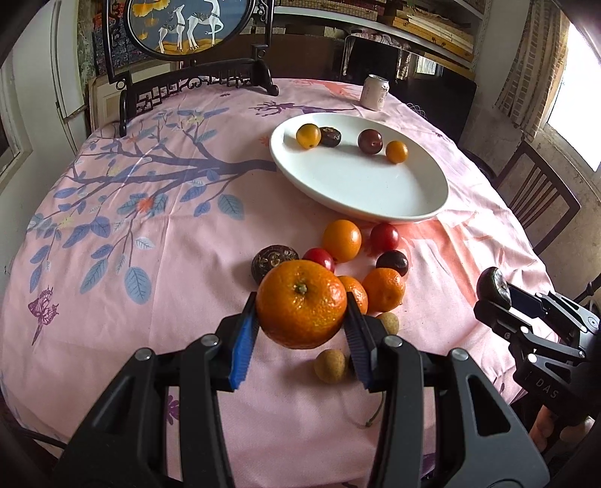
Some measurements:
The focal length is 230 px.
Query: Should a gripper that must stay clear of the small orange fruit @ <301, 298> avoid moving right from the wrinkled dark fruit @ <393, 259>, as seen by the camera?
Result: No
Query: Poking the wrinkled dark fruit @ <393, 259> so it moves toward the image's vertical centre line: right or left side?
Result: Right
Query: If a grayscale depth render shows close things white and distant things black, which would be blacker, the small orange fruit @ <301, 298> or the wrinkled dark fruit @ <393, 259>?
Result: The wrinkled dark fruit
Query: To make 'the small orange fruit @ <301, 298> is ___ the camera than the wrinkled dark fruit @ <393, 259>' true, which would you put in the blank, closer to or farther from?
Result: Closer to
